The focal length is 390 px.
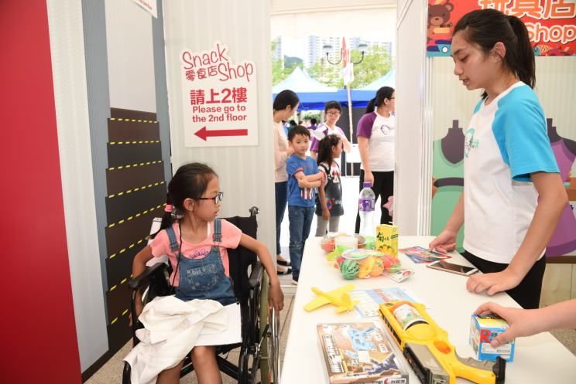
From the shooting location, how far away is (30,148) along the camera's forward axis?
169cm

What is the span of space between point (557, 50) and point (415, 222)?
1370 millimetres

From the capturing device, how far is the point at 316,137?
172 inches

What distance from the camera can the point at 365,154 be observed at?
3707 mm

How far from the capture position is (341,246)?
4.73 ft

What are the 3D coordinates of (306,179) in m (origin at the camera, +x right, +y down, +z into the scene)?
(0.14, -0.10, 3.07)

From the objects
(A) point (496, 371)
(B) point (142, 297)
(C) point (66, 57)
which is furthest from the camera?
(C) point (66, 57)

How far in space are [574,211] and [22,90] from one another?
3.10 metres

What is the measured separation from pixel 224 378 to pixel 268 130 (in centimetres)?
165

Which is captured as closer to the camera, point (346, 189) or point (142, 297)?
point (142, 297)

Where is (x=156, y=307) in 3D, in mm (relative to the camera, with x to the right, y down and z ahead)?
(-490, 431, 1450)

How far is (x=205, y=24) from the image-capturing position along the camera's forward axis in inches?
108

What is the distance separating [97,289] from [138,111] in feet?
3.63

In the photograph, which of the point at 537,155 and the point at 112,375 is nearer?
the point at 537,155

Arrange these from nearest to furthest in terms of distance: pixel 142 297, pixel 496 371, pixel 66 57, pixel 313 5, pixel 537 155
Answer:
pixel 496 371
pixel 537 155
pixel 142 297
pixel 66 57
pixel 313 5

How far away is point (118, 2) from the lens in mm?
2262

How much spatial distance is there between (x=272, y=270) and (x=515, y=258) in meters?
0.98

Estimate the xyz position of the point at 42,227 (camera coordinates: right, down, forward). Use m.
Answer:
(-1.10, 0.16, 1.76)

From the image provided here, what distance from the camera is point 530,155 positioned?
1.02 metres

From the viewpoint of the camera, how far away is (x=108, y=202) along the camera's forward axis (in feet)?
7.08

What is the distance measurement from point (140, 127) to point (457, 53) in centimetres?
194

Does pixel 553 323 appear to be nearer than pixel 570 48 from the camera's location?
Yes

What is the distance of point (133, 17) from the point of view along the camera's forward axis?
2412mm
